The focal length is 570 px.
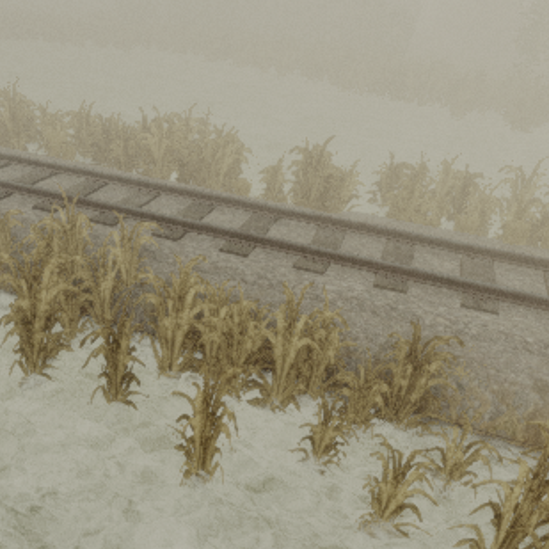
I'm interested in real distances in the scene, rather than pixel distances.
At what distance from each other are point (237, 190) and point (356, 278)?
172 inches

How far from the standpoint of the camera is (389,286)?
29.3 ft

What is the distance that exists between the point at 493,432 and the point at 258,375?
9.42ft

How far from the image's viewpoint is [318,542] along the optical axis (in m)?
5.81

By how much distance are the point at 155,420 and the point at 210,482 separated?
48.1 inches

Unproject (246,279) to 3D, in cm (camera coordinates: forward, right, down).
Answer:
(888, -49, 11)

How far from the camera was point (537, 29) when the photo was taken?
2803cm

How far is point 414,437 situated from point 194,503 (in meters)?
2.95

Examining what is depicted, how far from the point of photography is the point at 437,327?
841 centimetres

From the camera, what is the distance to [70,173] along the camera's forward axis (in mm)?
11810

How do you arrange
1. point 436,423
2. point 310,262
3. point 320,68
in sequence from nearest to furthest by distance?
point 436,423
point 310,262
point 320,68

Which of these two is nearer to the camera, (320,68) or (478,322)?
(478,322)

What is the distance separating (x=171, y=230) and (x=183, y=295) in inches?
112

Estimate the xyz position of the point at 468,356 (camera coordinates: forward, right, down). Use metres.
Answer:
(7.88, 2.40, 1.10)

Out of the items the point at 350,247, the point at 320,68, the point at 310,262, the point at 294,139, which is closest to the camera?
the point at 310,262

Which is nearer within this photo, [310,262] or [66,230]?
[66,230]

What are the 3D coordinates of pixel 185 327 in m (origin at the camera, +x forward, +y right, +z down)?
(7.14, -1.16, 0.69)

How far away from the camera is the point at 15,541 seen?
502cm

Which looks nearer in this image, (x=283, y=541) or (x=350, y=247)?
(x=283, y=541)

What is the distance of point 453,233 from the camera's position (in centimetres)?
1200
